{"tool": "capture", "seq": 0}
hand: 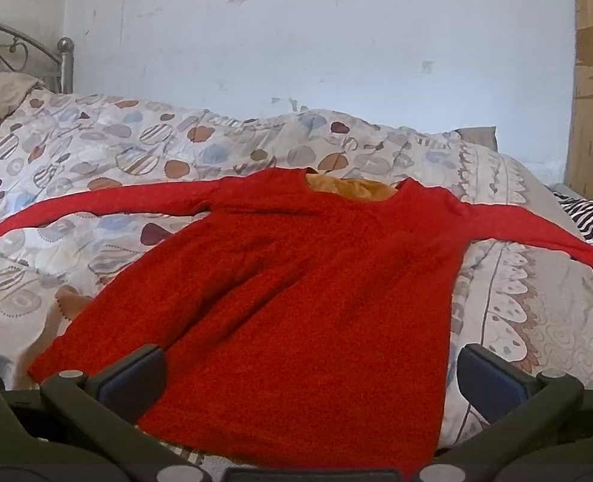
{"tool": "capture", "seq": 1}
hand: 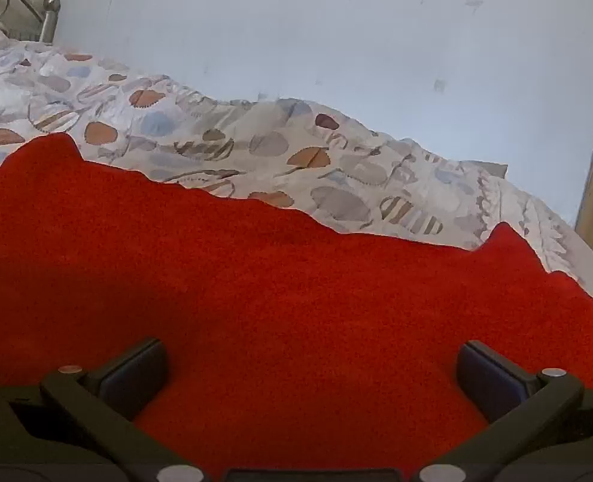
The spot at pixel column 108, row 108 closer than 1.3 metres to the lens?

yes

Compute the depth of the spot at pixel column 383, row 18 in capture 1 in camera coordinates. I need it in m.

1.39 metres

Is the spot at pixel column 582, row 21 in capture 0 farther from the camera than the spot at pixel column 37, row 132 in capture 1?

yes

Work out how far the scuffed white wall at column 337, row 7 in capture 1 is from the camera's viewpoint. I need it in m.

1.41 metres

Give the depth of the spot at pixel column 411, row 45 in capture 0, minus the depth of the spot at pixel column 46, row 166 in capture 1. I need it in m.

1.29 metres

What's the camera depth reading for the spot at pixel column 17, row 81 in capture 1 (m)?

0.62 metres

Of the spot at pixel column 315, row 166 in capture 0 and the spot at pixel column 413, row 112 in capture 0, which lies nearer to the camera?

the spot at pixel column 315, row 166 in capture 0

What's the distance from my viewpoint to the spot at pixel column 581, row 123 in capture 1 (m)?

1.29 metres

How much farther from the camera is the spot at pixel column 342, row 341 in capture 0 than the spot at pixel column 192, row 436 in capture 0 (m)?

0.05 metres

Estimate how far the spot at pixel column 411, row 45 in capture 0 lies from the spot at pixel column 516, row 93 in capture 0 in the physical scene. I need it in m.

0.45 metres

